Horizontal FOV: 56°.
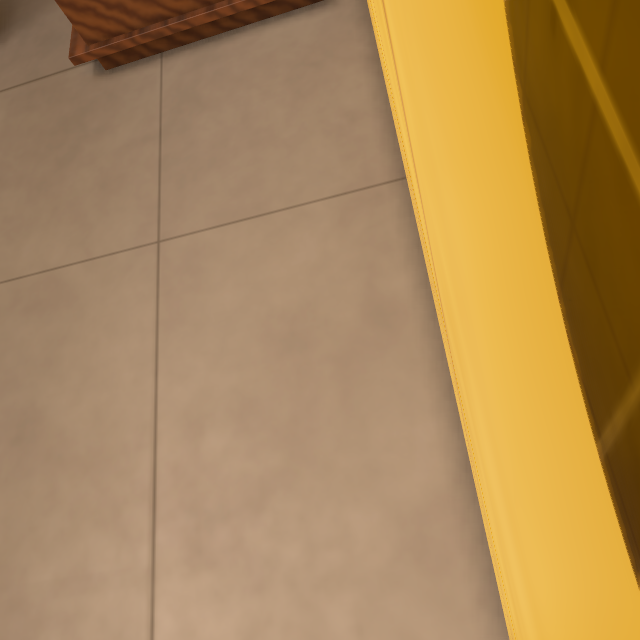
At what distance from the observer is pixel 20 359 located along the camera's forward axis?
116.9 centimetres

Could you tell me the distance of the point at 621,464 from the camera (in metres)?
0.508

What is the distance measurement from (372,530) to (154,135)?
0.959m

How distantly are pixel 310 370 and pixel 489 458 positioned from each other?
2.949 feet

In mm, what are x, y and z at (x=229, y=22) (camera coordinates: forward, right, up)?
(1404, -210, 689)

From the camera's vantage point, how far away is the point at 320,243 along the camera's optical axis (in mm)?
1100

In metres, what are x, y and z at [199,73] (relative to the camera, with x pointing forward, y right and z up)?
(1.387, -0.276, 0.564)

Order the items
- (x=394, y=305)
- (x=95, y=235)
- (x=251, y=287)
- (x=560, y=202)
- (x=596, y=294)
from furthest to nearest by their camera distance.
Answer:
(x=95, y=235) > (x=251, y=287) > (x=394, y=305) > (x=560, y=202) > (x=596, y=294)

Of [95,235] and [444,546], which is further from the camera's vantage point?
[95,235]

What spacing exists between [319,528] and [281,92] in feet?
2.924

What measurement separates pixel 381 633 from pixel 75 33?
1443 millimetres

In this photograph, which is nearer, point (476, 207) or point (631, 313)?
point (476, 207)

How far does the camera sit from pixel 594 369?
1.735 ft

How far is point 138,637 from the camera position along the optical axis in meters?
0.889

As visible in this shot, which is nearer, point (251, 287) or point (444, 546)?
point (444, 546)

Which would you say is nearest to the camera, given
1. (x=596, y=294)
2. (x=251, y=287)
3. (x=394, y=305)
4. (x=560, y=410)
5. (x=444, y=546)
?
(x=560, y=410)

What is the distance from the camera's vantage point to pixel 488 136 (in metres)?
0.025

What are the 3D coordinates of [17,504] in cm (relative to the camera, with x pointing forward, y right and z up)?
(103.6, -51.7, -31.5)

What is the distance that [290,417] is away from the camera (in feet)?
3.191

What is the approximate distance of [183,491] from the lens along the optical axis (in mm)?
967

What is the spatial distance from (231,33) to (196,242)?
573 millimetres

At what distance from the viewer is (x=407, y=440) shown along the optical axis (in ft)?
2.979

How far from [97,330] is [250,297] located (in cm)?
30.9
